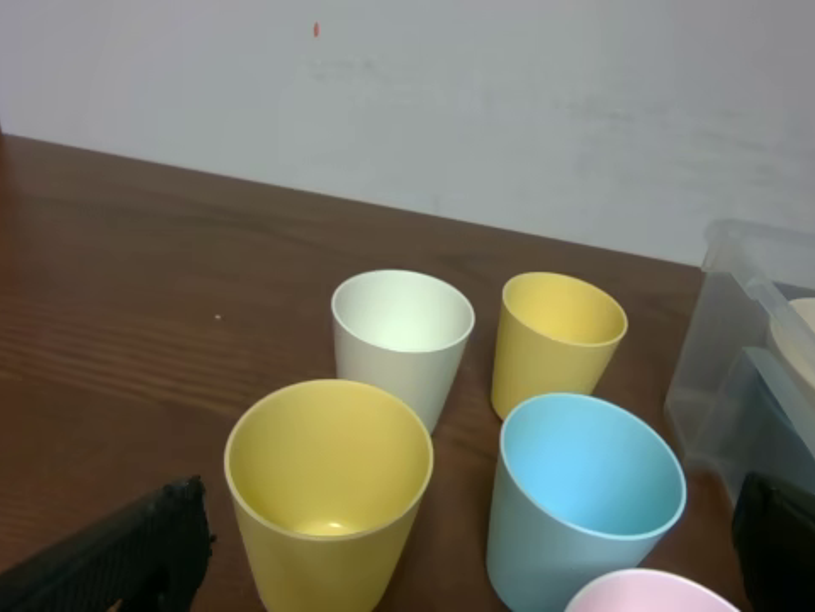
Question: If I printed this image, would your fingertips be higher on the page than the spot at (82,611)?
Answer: Yes.

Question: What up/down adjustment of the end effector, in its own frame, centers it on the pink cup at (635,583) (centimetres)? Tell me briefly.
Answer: You'd move 10.7 cm down.

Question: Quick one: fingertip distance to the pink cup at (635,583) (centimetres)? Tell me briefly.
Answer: About 14.2 cm.

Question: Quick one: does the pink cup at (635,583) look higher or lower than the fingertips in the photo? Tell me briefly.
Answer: The pink cup at (635,583) is lower in the photo.

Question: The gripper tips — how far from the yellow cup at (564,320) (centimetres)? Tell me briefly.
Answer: 27.3 cm.

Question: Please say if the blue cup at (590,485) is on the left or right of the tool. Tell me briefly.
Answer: It's right for the blue cup at (590,485).

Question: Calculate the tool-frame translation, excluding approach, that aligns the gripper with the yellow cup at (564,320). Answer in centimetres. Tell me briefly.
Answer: Shift 6.8 cm to the right and 9.3 cm down.

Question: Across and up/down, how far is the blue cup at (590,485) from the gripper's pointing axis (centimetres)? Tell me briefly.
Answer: Move 6.4 cm to the right and 12.6 cm down.

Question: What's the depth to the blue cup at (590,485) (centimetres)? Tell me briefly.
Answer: I'd say 27.1 cm.

